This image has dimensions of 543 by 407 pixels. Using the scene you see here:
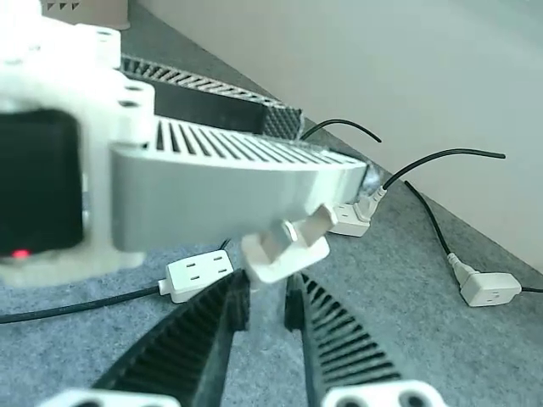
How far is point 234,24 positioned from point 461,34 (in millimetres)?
319

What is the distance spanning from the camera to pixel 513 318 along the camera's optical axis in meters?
0.376

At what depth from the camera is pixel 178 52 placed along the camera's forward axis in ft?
1.809

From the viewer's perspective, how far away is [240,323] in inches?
4.50

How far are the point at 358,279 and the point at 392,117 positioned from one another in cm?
22.5

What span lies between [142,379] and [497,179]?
0.448m

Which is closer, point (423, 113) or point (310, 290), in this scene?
point (310, 290)

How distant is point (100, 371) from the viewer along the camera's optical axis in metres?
0.242

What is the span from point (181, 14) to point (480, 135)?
486 mm

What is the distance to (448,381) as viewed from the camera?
308mm

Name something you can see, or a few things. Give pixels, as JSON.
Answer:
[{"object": "white two-prong plug", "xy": [284, 255]}]

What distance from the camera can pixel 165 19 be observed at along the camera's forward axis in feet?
2.122

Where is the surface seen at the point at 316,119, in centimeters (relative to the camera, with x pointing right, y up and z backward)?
(5.1, 11.9, -54.2)

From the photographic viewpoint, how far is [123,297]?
0.906 ft

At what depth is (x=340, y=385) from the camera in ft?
0.264

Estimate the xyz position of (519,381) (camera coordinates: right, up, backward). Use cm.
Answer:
(20.4, -15.3, -32.7)

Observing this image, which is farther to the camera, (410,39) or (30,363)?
(410,39)
